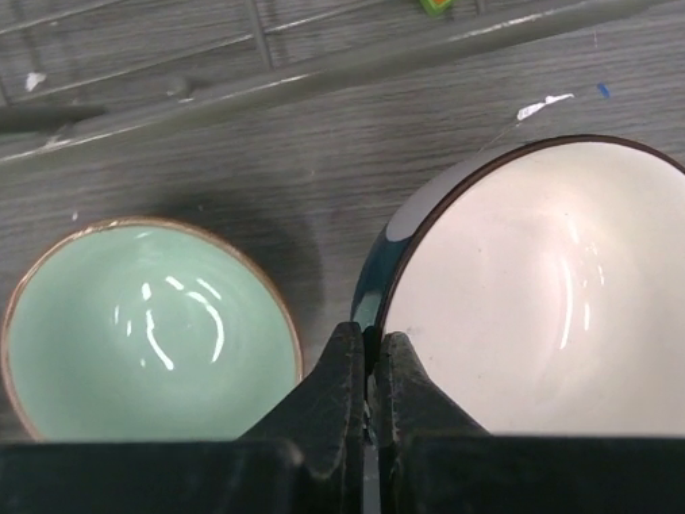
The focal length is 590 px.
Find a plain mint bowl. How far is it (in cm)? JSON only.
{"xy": [149, 340], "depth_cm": 26.6}
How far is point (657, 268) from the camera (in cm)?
16.2
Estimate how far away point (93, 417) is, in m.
0.262
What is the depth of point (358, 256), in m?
0.285
